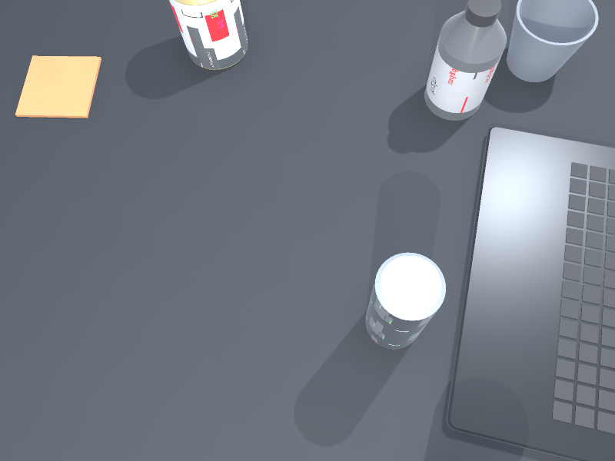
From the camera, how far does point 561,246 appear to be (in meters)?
0.537

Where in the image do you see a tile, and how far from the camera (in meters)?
[59, 87], 0.646 meters

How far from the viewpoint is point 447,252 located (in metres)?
0.553

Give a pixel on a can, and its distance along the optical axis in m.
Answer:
(403, 299), 0.400 m

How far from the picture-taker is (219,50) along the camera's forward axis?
616 mm

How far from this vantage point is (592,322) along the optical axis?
507mm

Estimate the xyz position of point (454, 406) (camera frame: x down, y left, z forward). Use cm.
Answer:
(15.8, -13.2, 48.6)

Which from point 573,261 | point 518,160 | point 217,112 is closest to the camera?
point 573,261

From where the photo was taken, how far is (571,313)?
0.511m

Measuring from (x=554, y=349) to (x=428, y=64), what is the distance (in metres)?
0.346

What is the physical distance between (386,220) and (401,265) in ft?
0.535

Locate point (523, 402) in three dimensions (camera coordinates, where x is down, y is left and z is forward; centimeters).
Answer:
(15.4, -19.4, 48.5)

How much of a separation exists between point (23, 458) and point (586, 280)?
0.555 meters

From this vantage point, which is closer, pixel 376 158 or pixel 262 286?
pixel 262 286

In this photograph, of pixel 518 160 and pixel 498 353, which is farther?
pixel 518 160

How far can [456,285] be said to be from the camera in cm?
53.9

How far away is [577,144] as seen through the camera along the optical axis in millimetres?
579

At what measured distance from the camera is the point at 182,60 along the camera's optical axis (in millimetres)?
658

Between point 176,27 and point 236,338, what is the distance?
15.76 inches
